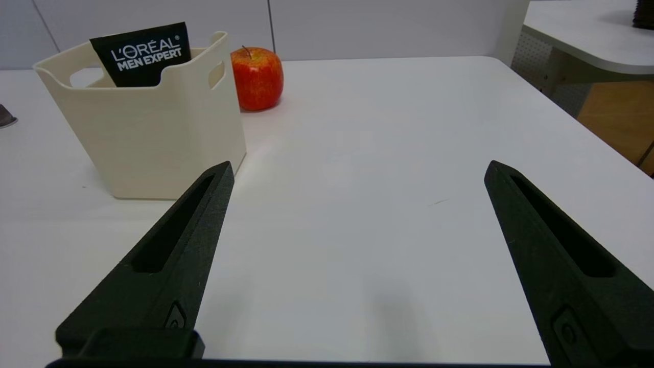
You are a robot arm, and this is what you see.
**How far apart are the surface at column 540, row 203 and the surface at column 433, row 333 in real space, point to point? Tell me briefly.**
About 128 mm apart.

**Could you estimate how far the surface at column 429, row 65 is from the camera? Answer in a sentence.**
I'd say 564 mm.

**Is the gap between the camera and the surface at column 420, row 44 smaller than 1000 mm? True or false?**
true

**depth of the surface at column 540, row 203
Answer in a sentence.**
That's 93 mm.

